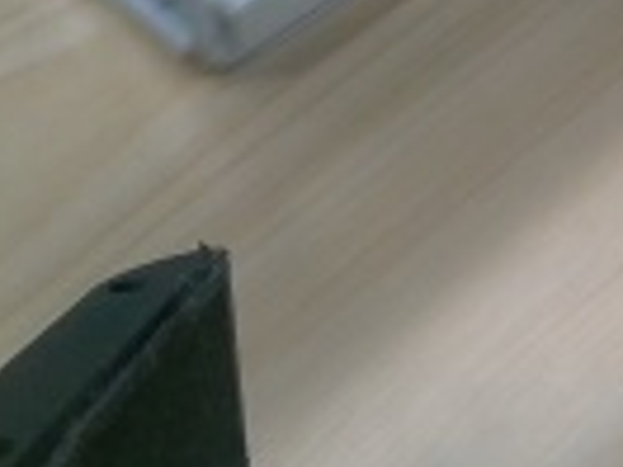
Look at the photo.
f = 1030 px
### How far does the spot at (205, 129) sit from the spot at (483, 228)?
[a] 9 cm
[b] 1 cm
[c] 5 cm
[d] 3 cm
[c]

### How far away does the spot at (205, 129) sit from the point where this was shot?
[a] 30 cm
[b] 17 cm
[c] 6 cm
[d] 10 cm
[b]

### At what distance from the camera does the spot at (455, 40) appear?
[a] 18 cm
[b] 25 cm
[a]

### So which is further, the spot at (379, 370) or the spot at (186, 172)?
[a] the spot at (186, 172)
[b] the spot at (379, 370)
[a]

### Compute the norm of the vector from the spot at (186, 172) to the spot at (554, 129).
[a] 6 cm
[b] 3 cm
[a]

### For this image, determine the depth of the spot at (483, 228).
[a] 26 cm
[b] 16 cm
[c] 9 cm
[b]

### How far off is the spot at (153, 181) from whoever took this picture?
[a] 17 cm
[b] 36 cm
[a]

